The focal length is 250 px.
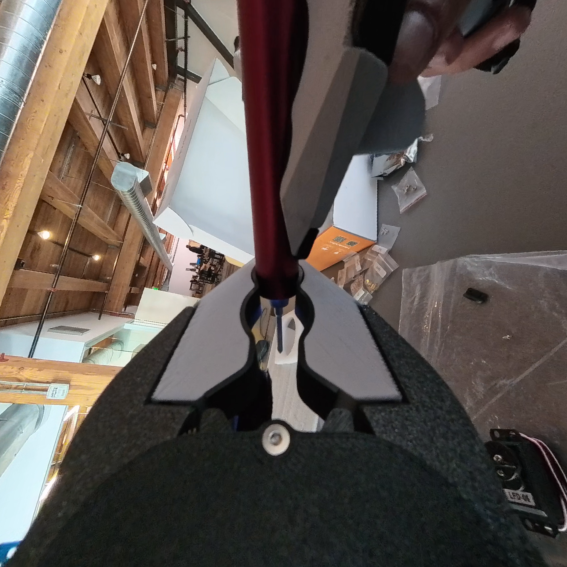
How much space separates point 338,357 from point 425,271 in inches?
11.19

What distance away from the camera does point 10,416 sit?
2.482 meters

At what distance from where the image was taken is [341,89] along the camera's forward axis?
67mm

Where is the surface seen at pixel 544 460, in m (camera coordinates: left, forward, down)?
(-0.177, 0.172, 0.120)

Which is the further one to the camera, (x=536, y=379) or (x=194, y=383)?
(x=536, y=379)

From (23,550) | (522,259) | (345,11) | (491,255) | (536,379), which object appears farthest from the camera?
(491,255)

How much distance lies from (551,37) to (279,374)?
65.1cm

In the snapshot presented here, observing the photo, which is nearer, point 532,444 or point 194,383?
point 194,383

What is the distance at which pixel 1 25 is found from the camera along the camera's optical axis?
1670 millimetres

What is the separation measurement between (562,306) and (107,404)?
0.289 meters

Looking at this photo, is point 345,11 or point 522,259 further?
point 522,259

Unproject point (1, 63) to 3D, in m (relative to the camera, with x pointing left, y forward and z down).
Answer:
(1.967, 1.659, -1.529)

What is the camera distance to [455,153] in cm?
30.5

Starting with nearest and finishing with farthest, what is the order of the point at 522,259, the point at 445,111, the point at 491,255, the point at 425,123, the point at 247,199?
the point at 522,259
the point at 491,255
the point at 445,111
the point at 425,123
the point at 247,199

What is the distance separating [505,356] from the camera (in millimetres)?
217

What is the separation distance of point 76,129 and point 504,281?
209.20 inches

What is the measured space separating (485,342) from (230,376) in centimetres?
26.2

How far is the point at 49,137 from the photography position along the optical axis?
7.126 ft

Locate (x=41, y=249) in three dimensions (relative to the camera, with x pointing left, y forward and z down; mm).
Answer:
(3703, 3687, -513)

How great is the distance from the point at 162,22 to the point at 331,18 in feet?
23.047

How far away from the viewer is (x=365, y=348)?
7.8 centimetres

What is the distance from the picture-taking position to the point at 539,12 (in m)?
0.252

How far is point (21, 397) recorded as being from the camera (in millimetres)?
1942
